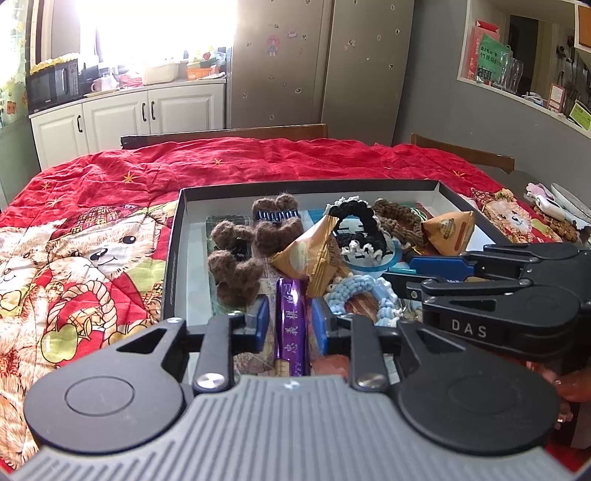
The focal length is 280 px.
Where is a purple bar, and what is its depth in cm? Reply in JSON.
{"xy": [290, 356], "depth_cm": 14.8}
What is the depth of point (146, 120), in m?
1.353
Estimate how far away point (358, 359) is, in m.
0.070
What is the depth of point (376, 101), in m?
1.293
